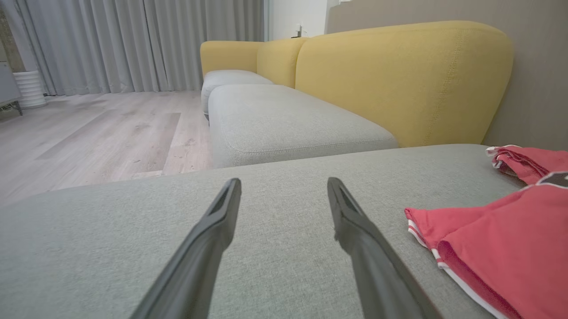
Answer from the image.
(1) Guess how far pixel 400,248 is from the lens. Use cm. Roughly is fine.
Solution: 21 cm
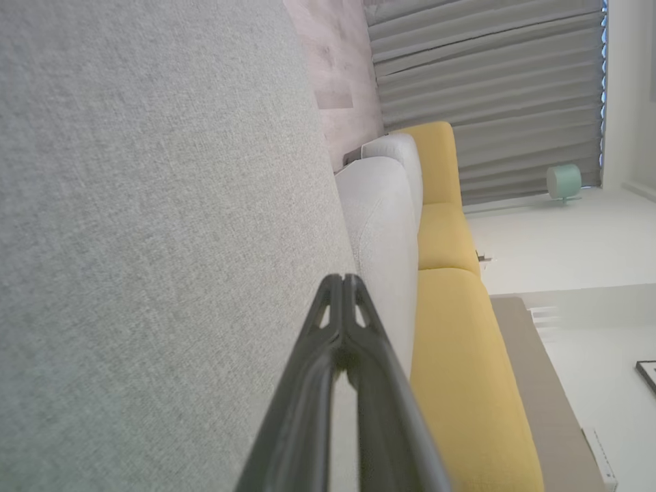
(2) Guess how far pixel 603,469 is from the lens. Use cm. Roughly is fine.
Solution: 91 cm
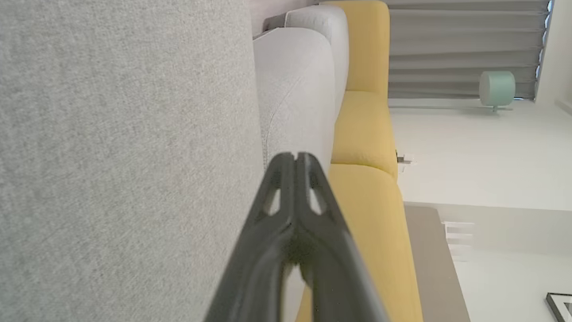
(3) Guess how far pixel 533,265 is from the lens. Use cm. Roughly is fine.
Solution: 195 cm
